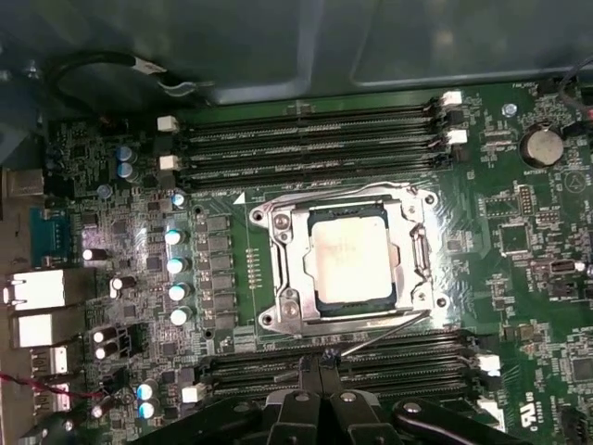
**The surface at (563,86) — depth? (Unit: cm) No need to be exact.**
about 19 cm

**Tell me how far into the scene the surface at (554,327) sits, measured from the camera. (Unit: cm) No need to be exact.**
about 20 cm

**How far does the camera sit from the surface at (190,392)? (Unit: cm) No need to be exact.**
about 18 cm

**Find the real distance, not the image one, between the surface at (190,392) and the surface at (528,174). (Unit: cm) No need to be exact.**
about 21 cm

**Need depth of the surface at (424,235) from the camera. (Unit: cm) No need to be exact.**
about 20 cm

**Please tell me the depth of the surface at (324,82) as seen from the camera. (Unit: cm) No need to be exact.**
about 19 cm

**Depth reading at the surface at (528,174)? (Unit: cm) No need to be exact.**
about 21 cm

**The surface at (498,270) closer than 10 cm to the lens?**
no

